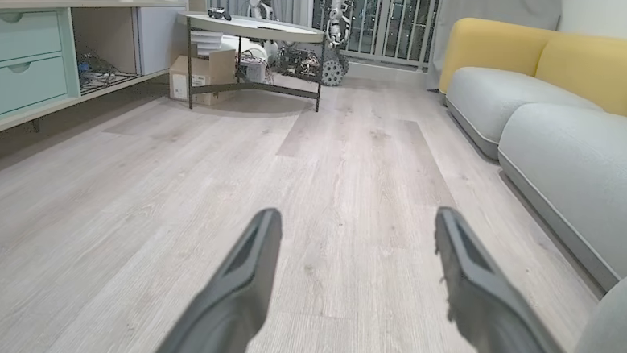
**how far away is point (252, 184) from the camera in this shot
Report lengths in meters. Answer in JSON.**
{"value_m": 1.42}

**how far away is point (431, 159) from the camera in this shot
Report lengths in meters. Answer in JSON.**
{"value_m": 1.83}

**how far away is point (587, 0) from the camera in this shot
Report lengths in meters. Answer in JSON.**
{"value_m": 2.61}

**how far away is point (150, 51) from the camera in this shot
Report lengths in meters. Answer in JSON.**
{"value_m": 2.02}

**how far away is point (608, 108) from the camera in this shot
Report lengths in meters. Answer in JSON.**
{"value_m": 1.76}

